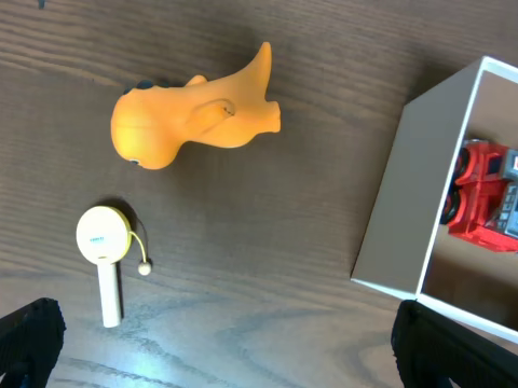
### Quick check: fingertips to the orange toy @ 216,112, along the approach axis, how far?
about 18.8 cm

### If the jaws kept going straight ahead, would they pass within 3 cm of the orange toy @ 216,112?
yep

